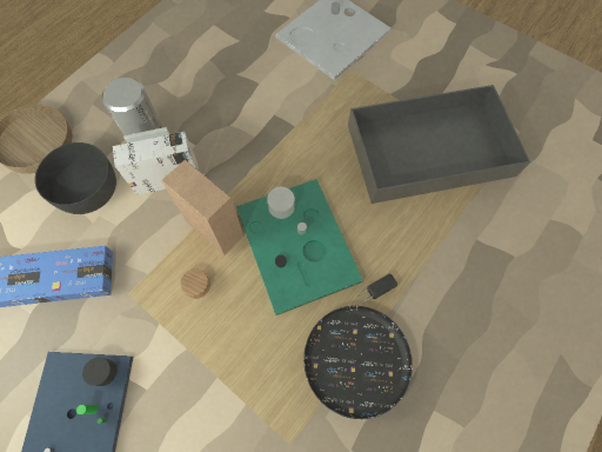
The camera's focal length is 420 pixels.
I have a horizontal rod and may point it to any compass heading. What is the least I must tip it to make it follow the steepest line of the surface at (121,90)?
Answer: about 0 degrees
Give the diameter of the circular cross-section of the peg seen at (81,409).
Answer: about 1.2 cm
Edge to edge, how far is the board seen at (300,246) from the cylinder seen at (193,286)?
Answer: about 7.8 cm
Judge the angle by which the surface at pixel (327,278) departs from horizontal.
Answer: about 0 degrees
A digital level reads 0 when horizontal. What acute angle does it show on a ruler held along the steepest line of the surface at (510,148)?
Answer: about 88 degrees
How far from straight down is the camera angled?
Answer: about 23 degrees
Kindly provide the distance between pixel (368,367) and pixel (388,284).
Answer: about 12.7 cm
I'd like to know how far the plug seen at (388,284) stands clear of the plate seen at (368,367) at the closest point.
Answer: about 0.8 cm
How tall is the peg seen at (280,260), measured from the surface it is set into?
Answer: about 1.0 cm
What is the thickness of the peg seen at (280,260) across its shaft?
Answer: about 1.8 cm
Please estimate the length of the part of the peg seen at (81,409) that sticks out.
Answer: about 3.8 cm
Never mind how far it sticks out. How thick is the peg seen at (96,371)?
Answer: about 3.7 cm
